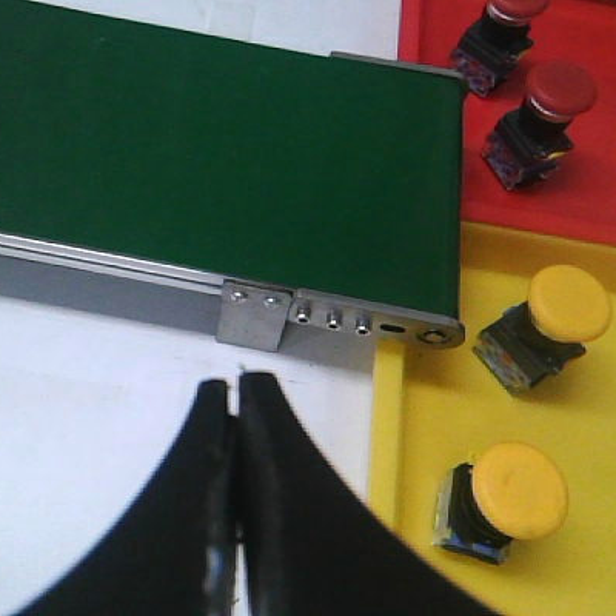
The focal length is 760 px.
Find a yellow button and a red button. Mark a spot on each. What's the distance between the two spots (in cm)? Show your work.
Yellow button: pixel (569, 301), depth ≈ 34.8 cm
Red button: pixel (562, 88), depth ≈ 41.4 cm
Offset in the image plane ≈ 11.2 cm
Depth offset = 41.4 - 34.8 = 6.6 cm
Total distance = sqrt(offset in the image plane^2 + depth offset^2) = sqrt(11.2^2 + 6.6^2) = 13.0 cm
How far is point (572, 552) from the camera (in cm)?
36.2
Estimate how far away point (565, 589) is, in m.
0.35
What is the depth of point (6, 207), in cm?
36.2
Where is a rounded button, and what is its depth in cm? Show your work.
Position in the image: (518, 485)
Edge pixels: (473, 490), (567, 490)
Size in pixels = 567 - 473 = 94 px
Real size ≈ 3.6 cm
Distance from the camera = focal length * real size / size in pixels = 760 * 3.6 / 94 = 29.1 cm
